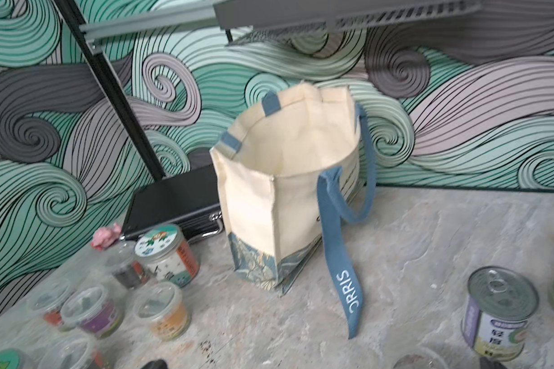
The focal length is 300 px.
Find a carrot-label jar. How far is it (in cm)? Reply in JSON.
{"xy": [164, 252], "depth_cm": 53.7}
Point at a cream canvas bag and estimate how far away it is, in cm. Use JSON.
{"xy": [284, 155], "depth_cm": 66.2}
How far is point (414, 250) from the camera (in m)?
0.544
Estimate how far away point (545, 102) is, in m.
0.550
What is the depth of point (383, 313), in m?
0.459
